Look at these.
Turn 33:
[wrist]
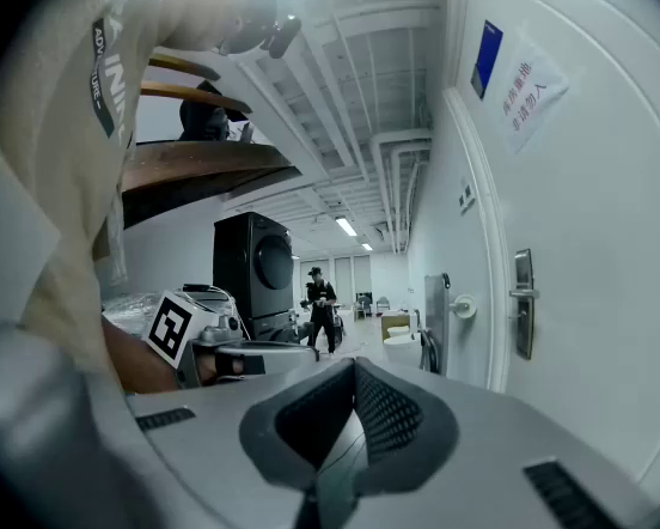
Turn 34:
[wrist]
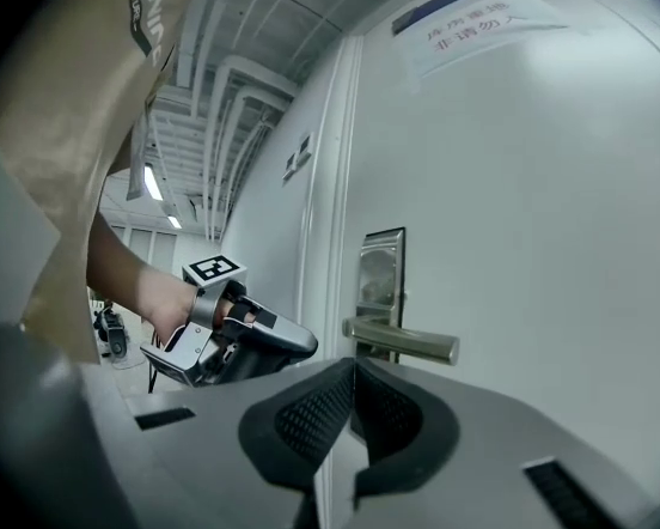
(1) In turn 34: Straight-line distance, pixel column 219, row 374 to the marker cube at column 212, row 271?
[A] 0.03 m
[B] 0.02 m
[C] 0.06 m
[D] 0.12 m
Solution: D
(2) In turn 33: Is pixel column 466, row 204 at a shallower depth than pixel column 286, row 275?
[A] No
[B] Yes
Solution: B
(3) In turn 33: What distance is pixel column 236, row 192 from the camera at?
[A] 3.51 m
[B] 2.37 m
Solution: B
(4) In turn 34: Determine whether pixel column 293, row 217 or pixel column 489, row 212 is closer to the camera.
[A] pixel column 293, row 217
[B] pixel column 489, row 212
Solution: B
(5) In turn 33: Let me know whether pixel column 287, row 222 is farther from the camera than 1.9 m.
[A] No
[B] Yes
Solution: B
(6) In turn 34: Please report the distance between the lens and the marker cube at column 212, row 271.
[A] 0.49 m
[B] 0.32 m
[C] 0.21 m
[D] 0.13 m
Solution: C
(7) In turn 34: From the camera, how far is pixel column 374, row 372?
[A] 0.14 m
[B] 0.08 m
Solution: B
